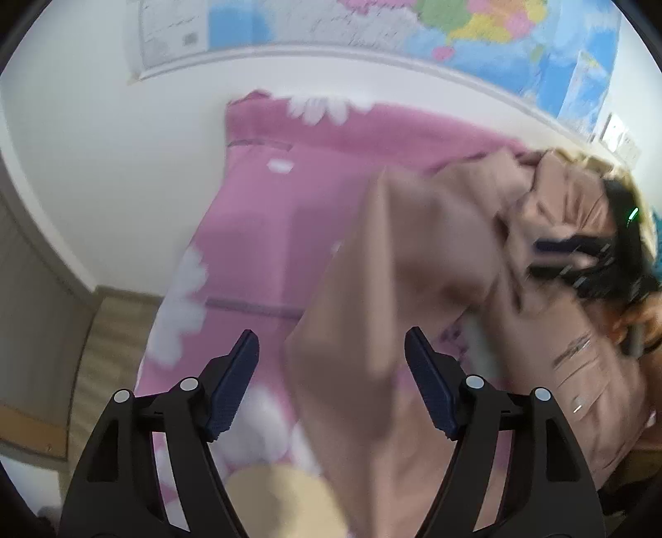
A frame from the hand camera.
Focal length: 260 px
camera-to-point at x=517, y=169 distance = 28.4 cm.
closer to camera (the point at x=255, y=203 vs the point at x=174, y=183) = The point at x=255, y=203.
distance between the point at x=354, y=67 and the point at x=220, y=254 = 31.9 cm.
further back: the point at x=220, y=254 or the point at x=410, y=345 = The point at x=220, y=254.
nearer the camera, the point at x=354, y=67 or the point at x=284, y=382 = The point at x=284, y=382.
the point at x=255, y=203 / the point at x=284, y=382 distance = 18.4 cm.
